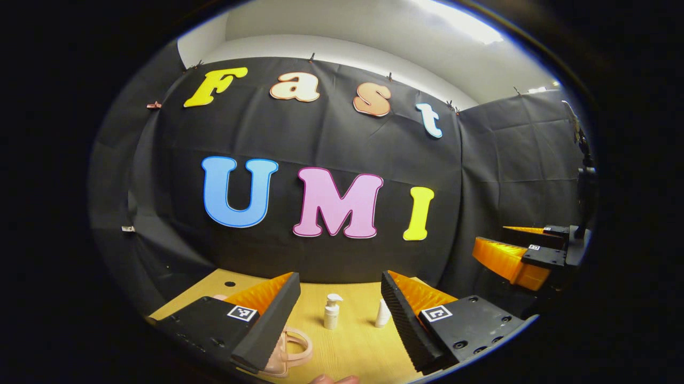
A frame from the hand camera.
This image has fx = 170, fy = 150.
Estimate how far from the lens the point at (422, 173) is.
A) 823 millimeters
B) 2453 millimeters
C) 4235 millimeters
D) 1421 millimeters
=> A
What distance is the point at (272, 303) from the camera at?
A) 81 millimeters
B) 174 millimeters
C) 38 millimeters
=> A
Please report the distance between the lens and the point at (327, 134).
A) 701 millimeters
B) 1397 millimeters
=> A
400 millimeters: is the point at (491, 164) farther than that from the camera?
A) Yes
B) No
=> A
